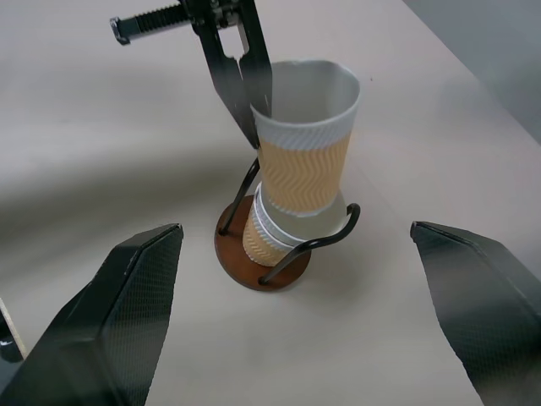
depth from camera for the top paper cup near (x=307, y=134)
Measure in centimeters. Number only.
18.2

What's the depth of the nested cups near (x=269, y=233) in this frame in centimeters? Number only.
26.0

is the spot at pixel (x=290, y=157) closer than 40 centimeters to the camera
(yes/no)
Yes

